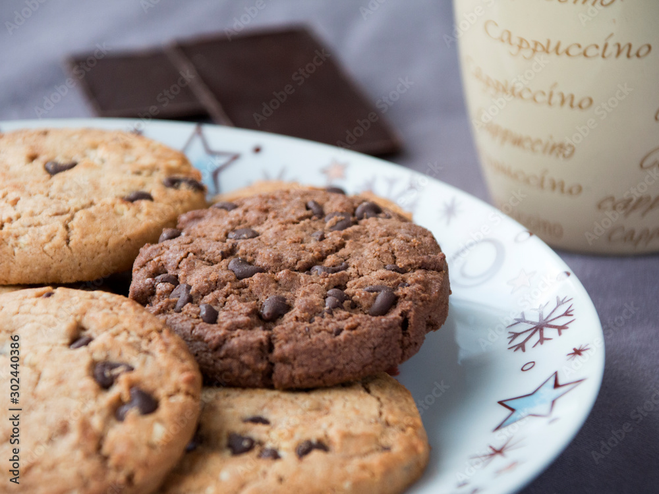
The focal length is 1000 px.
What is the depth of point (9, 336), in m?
0.185
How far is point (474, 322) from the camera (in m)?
0.220
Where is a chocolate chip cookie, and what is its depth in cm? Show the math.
Location: (296, 288)
Edges: (130, 285), (447, 290)
Size in the image = sqrt((447 - 130)^2 + (290 - 285)^2) = 317 px
Physical size: about 6.3 cm
Distance = focal length * physical size / size in the image = 1000 * 6.3 / 317 = 19.9 cm
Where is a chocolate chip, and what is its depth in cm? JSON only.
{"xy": [138, 403], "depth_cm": 17.1}
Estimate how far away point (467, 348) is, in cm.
21.3
